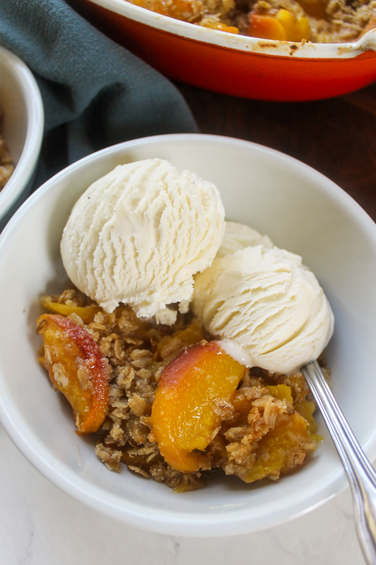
The baked peach slice at (192, 403) — how wide is it in reality in cm? Answer in JSON. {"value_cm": 2.5}
how wide the scoop of vanilla ice cream at (143, 237) is in cm? Answer in JSON. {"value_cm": 5.7}
If I'm looking through this camera, how far away is the baked peach slice at (192, 403) in cm? Answer in JSON. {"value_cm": 21.7}
Need depth of the scoop of vanilla ice cream at (143, 237) from the camera. Measure in cm. Answer in JSON. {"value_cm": 23.0}
